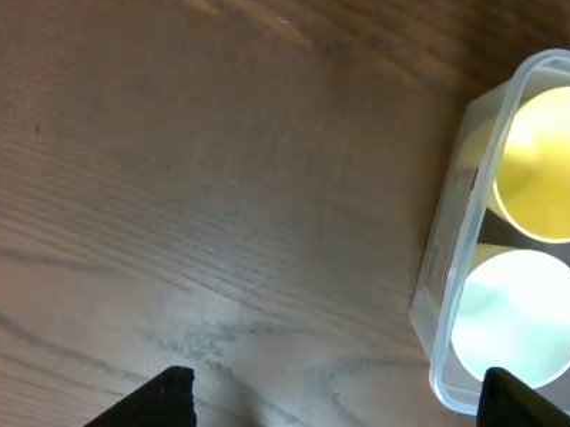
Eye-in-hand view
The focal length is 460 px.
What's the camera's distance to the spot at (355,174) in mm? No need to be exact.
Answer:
311
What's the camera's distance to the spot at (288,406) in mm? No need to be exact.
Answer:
333
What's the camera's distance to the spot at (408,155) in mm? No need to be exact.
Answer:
309
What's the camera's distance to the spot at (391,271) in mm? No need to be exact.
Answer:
318
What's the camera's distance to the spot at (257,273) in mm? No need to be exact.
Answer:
321
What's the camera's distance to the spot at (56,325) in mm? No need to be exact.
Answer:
330
